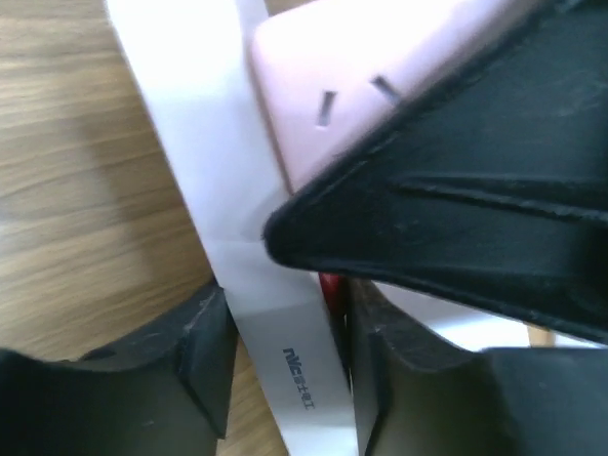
Question: whether the surface at (514, 341) is farther from the viewer than the surface at (248, 188)
(Y/N)
Answer: Y.

Question: Please report the distance between the lens and the surface at (36, 276). (in inches)
Answer: 5.0

Question: Okay, the surface at (428, 190) versus the surface at (428, 321): which one's closer to the camera?
Answer: surface at (428, 190)

Question: What's the depth of the surface at (193, 367) in this frame in inches?
Answer: 3.2

Question: i need the depth for the surface at (435, 142)
(in inches)
Answer: 3.0

Question: how far is the surface at (428, 190) from the surface at (435, 142) in real life
(in inches)
Answer: 0.4

